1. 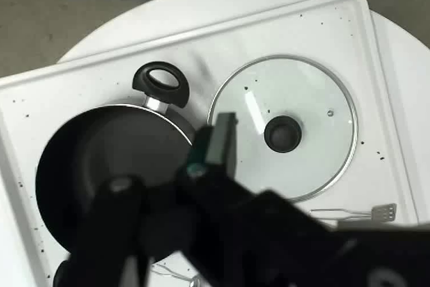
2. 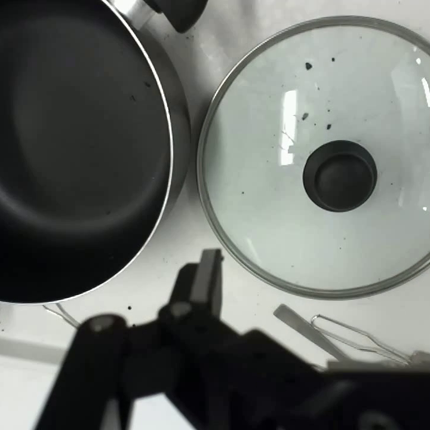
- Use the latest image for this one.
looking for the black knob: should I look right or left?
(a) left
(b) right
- (b)
